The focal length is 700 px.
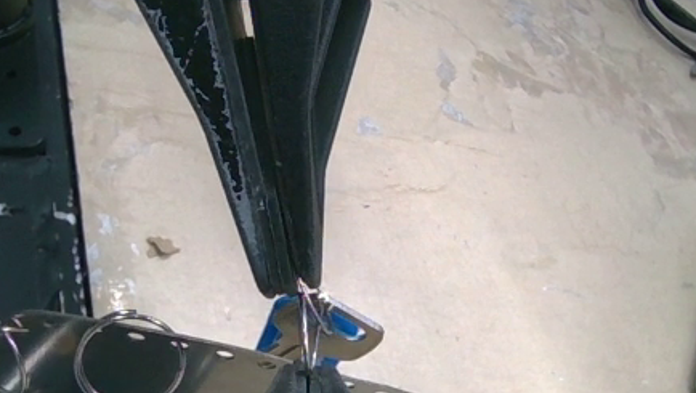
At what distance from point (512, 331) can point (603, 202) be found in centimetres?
14.1

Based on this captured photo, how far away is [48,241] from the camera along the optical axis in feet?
1.085

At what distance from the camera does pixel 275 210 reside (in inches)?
5.54

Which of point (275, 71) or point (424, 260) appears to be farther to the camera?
point (424, 260)

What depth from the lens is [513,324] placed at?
39.5 cm

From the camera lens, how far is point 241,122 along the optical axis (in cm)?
13.2

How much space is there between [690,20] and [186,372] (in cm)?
62.5

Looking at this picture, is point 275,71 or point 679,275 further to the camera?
point 679,275

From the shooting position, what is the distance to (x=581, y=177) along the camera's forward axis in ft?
1.606

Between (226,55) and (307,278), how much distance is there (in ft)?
0.161

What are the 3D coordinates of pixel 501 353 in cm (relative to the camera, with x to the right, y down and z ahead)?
(8.3, 8.6, 38.0)

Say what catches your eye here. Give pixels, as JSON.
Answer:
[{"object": "blue-headed key", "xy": [348, 328]}]

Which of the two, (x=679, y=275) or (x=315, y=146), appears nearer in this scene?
(x=315, y=146)

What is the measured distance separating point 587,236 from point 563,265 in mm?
35

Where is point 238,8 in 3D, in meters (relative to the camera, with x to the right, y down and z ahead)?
(-0.020, -0.034, 0.128)

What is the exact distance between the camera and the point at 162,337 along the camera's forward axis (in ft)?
0.489

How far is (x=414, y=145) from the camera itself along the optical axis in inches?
17.91

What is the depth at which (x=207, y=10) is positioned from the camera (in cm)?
12.4
